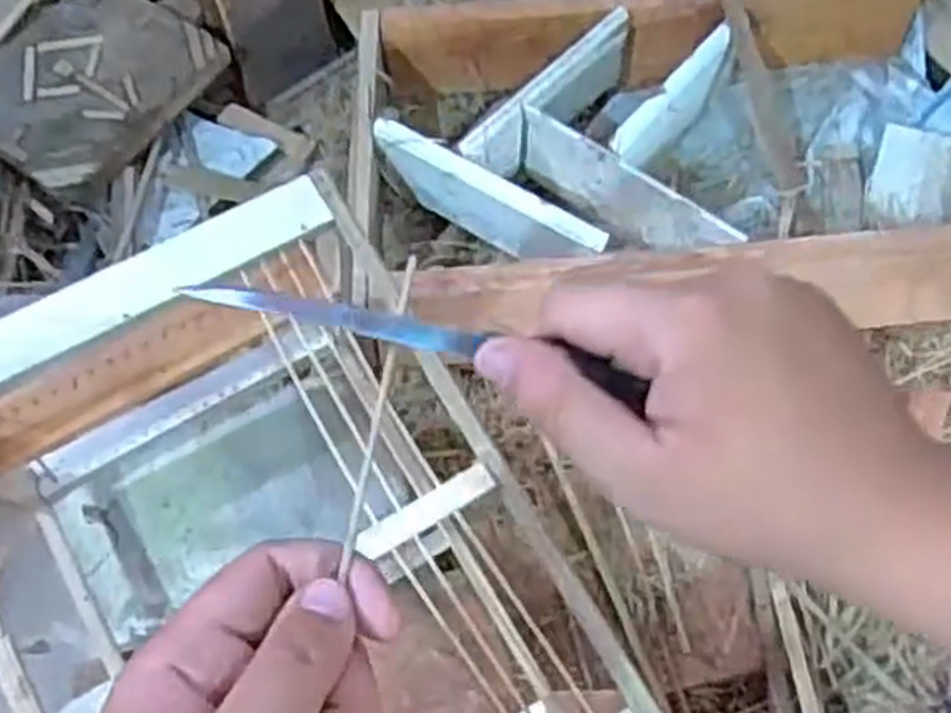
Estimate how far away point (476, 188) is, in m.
0.947
